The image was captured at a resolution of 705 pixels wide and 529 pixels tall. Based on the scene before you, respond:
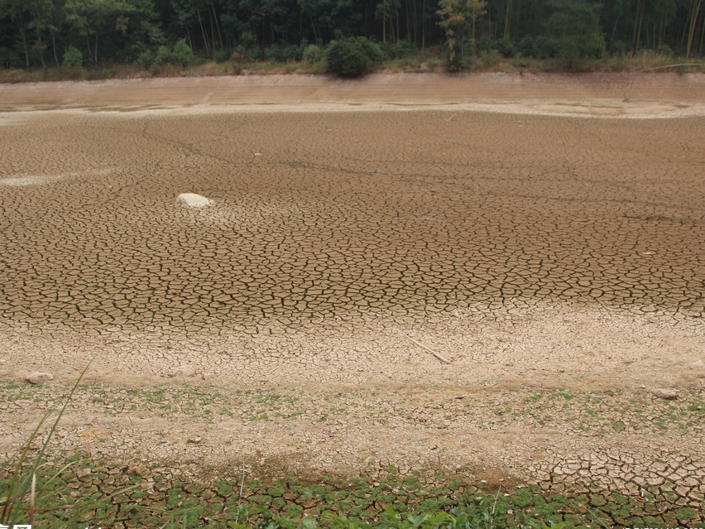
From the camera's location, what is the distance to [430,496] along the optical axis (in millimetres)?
2566

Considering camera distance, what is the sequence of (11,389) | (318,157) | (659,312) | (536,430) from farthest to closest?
(318,157) → (659,312) → (11,389) → (536,430)

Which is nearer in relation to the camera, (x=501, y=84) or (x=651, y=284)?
(x=651, y=284)

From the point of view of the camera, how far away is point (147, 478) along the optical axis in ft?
8.97

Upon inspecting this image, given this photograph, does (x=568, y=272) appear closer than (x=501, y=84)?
Yes

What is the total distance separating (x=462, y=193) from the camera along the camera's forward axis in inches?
288

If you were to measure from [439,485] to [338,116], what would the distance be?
1129cm

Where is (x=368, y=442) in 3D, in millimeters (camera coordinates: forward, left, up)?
(2971, -79, -863)

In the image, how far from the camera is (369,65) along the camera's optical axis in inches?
724

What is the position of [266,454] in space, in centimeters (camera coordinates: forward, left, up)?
(290, 40, -89)

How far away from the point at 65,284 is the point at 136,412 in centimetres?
238

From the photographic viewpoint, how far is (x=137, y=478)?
273cm

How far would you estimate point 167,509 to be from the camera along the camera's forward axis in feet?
8.25

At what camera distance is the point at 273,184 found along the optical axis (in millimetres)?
7930

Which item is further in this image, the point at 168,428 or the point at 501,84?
the point at 501,84

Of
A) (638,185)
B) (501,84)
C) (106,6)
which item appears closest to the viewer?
(638,185)

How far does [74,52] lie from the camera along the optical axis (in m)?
23.2

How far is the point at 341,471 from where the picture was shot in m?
2.76

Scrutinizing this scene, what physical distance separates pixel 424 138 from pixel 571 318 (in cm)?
663

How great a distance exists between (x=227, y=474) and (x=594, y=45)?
60.2ft

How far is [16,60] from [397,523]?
29335 mm

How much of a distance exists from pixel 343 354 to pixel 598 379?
155cm

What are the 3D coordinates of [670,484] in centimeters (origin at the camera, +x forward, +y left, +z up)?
(257, -136, -94)
